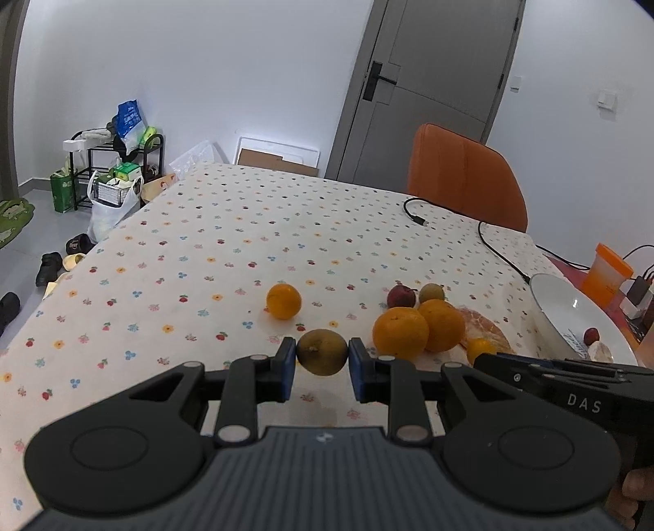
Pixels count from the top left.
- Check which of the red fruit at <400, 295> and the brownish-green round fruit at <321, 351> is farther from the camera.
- It's the red fruit.
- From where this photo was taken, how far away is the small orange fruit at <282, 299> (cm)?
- 21.0 cm or so.
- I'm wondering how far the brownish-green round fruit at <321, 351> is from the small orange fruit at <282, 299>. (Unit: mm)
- The distance is about 78 mm.
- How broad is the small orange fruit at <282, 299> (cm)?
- I'd say 2.5 cm.
